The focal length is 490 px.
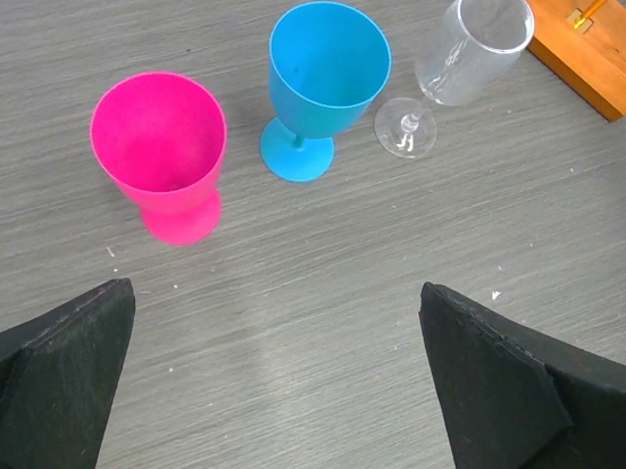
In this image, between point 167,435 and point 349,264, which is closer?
point 167,435

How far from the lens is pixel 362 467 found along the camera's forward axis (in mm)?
430

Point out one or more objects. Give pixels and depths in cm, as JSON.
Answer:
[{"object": "pink cup", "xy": [160, 156], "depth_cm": 38.6}]

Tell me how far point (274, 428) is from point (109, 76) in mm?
371

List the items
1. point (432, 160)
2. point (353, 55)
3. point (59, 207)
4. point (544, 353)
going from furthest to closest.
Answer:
point (432, 160) > point (59, 207) > point (353, 55) > point (544, 353)

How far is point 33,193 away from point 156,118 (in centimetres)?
17.1

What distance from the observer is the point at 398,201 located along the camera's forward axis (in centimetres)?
49.8

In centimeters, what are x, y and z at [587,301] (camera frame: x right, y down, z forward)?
(27.6, 6.7, 50.8)

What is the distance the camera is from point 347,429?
17.12 inches

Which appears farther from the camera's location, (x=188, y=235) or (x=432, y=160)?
(x=432, y=160)

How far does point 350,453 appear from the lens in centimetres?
43.1

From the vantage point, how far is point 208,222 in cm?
45.6

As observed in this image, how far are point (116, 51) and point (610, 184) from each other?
0.542 metres

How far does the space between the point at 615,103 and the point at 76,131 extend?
1.857ft

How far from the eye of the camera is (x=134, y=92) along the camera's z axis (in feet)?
1.042

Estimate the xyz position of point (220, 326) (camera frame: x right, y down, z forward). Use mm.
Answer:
(-83, 83, 437)

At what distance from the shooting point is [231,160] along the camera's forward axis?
1.566ft

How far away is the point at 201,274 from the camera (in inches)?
17.52
